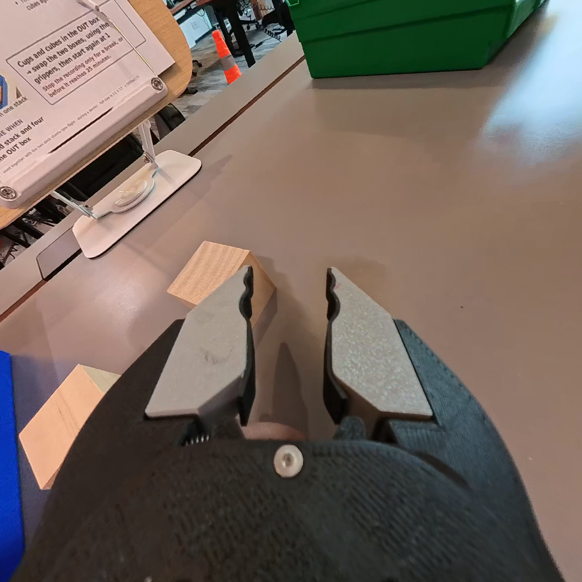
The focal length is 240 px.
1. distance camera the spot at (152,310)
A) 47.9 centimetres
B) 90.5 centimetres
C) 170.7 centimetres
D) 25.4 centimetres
D
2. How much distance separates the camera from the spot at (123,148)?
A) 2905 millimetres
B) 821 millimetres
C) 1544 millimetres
C
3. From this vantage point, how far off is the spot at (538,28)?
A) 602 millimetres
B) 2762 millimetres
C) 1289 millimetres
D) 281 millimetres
D
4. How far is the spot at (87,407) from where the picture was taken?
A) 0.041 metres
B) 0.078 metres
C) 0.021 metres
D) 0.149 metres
D
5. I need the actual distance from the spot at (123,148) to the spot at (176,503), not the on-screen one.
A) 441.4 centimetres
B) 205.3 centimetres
B
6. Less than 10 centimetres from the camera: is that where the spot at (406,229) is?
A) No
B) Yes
A
